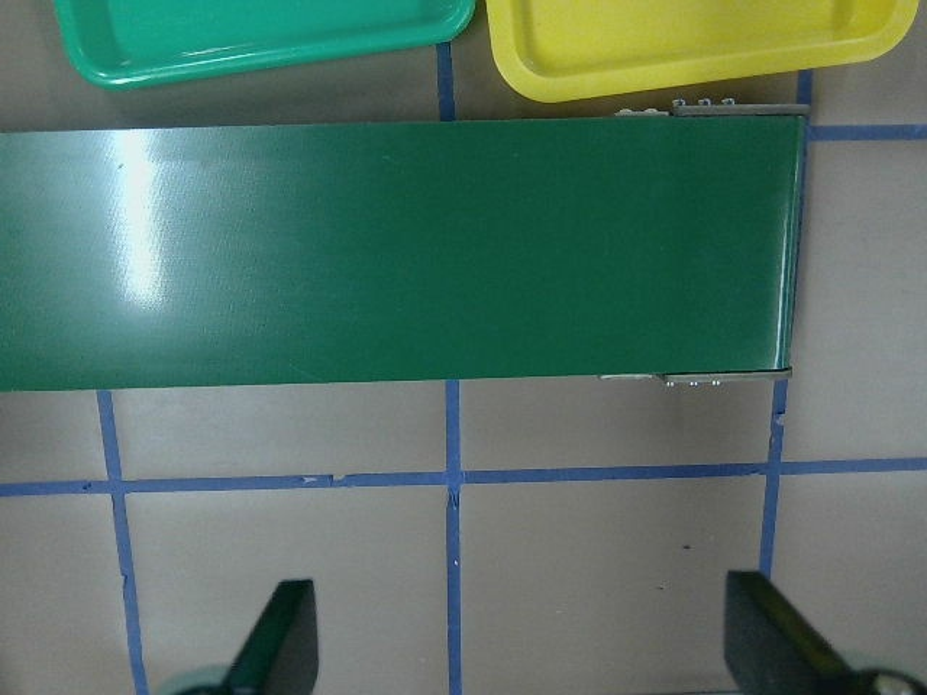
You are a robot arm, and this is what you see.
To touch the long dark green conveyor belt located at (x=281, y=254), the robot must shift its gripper 0.120 m to the left, 0.086 m up and 0.241 m forward.
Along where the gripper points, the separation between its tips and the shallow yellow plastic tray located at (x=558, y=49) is 0.300 m.
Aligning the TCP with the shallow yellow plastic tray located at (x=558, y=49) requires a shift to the right.
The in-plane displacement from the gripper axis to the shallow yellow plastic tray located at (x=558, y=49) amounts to 0.046 m to the right and 0.218 m up.
